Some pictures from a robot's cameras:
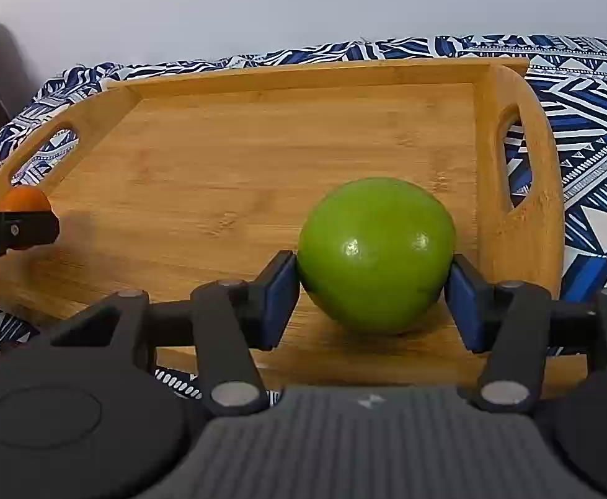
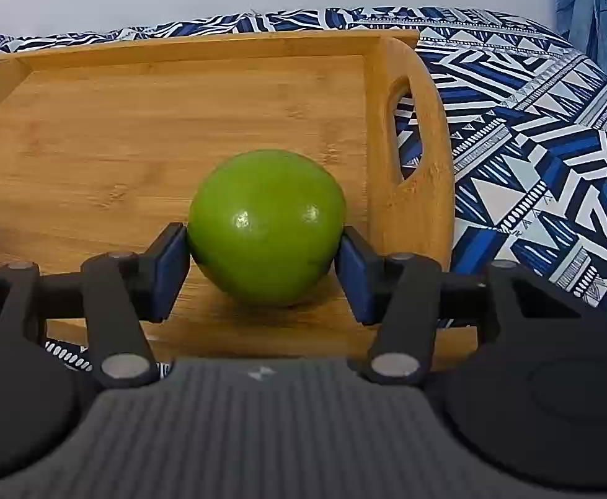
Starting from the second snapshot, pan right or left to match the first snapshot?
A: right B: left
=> B
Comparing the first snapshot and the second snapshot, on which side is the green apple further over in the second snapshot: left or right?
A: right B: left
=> B
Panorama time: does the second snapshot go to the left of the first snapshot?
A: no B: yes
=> A
